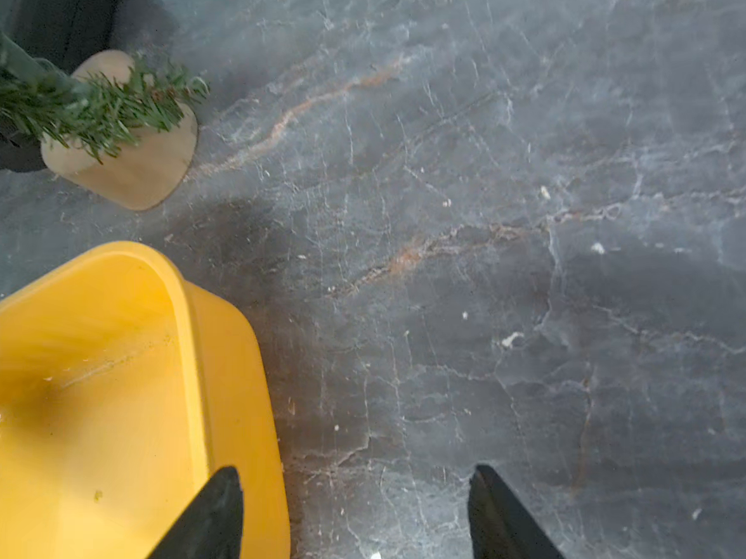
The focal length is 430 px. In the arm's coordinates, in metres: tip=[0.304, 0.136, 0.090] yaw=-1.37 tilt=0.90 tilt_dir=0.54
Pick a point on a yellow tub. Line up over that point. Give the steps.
Yellow tub: at (44, 437)
Going straight down, the gripper lands at: (441, 473)
Error right in the picture ≈ -0.233 m
Error up in the picture ≈ 0.011 m
Picture right, in the arm's axes = (cos(yaw), sin(yaw)) = (cos(-1.37), sin(-1.37)) = (0.199, -0.980)
Picture up, in the arm's axes = (-sin(yaw), cos(yaw)) = (0.980, 0.199)
Move = error right × picture right + error up × picture up = -0.233 × (0.199, -0.980) + 0.011 × (0.980, 0.199) = (-0.036, 0.231) m
New position = tip + move = (0.304, 0.136) + (-0.036, 0.231) = (0.268, 0.367) m
Length of the move = √((-0.036)² + 0.231²) = 0.234 m
Lined up before moving (within 0.02 m)? 0.234 ≥ 0.02, so no
